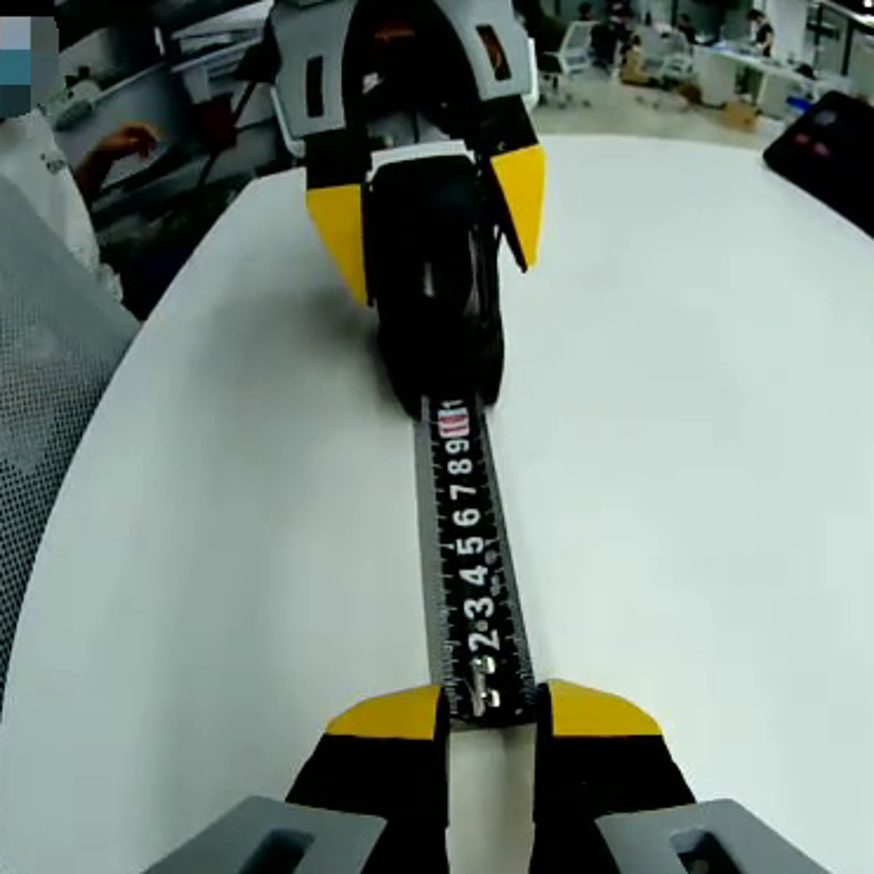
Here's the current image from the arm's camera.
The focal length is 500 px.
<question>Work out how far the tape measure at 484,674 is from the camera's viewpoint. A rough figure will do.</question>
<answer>12cm</answer>
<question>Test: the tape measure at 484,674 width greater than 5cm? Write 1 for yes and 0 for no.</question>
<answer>0</answer>
